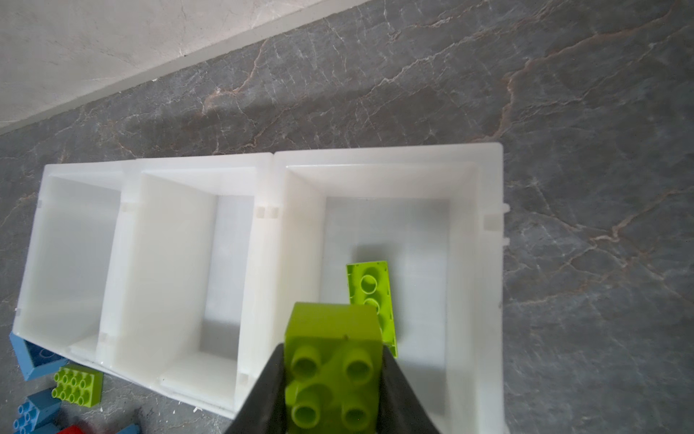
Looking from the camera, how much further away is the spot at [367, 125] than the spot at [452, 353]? Estimated 5.1 cm.
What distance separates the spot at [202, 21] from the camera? Maybe 27.7 cm.
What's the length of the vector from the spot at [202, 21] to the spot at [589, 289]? roughly 42.0 cm
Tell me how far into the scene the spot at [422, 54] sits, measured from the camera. I'd say 20.7 cm.
